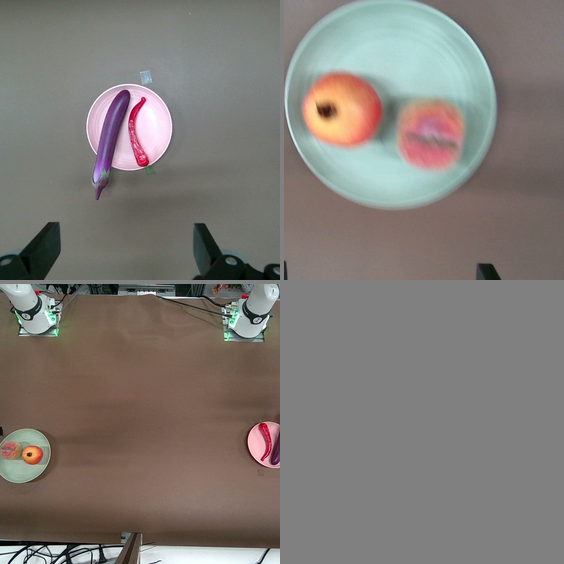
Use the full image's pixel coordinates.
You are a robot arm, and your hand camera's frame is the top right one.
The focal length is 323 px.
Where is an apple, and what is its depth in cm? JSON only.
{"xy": [341, 109], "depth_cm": 29.6}
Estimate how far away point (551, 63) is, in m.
0.347
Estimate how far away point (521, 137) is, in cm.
37.6
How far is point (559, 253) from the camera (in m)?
0.425
